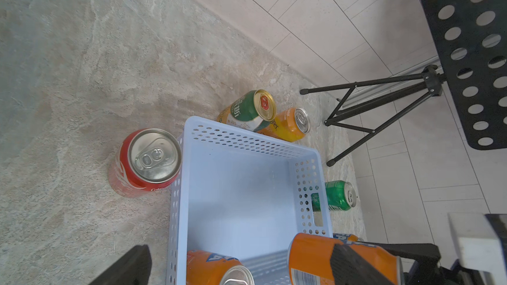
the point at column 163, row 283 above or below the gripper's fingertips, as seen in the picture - below
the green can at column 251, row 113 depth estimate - 321 mm
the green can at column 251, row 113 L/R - right
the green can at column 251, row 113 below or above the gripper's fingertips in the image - above
